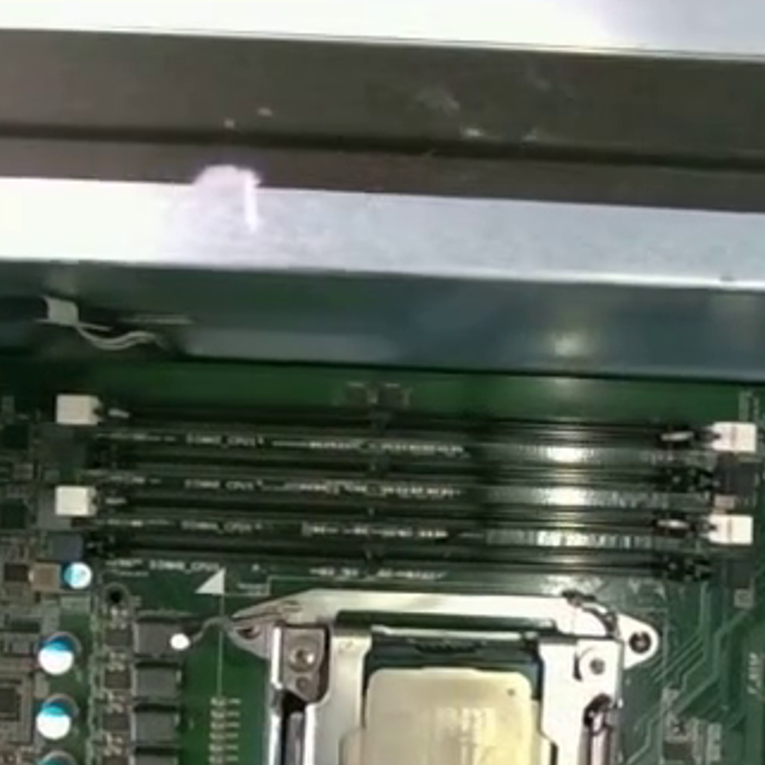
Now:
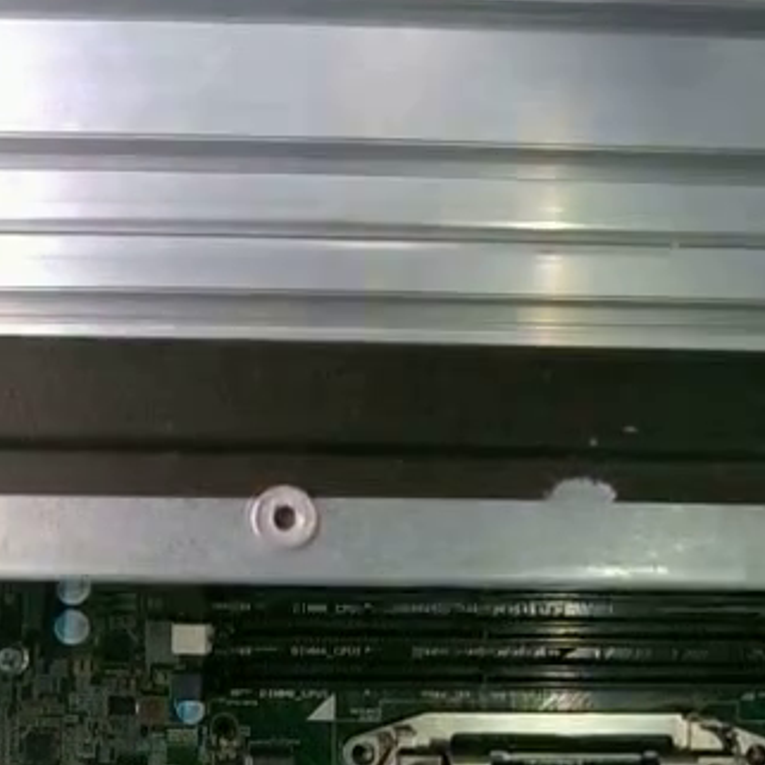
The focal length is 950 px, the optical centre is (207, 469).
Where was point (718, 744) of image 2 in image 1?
[601, 629]
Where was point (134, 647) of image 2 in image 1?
[29, 515]
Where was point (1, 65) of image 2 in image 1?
out of view
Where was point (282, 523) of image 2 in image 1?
out of view
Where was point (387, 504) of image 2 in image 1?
[42, 184]
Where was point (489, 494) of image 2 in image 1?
[139, 177]
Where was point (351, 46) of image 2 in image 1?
out of view
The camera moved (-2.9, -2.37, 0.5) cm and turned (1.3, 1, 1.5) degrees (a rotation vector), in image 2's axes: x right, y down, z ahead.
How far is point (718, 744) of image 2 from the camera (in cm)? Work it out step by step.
Match in image 1: (601, 629)
Lens distortion: small
Without the rotation = (601, 629) rotated by (-1.3, -1, -1.5) degrees = (588, 640)
Disparity in x = 588 - 718 = -130 px
Pixels from centre = 588 - 207 = 381 px
Depth = (focal length × move right - pixels from centre × move ahead) / disparity = (950 × (-2.9) - 381 × 0.5) / (-130) = (-2755 - 190.5) / (-130) = -2945.5 / (-130) = 22.7 cm
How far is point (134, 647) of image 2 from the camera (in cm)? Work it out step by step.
Match in image 1: (29, 515)
Lens distortion: small
Without the rotation = (29, 515) rotated by (-1.3, -1, -1.5) degrees = (13, 542)
Disparity in x = 13 - 134 = -121 px
Pixels from centre = 13 - 207 = -194 px
Depth = (focal length × move right - pixels from centre × move ahead) / disparity = (950 × (-2.9) - (-194) × 0.5) / (-121) = (-2755 - (-97)) / (-121) = -2658 / (-121) = 22.0 cm
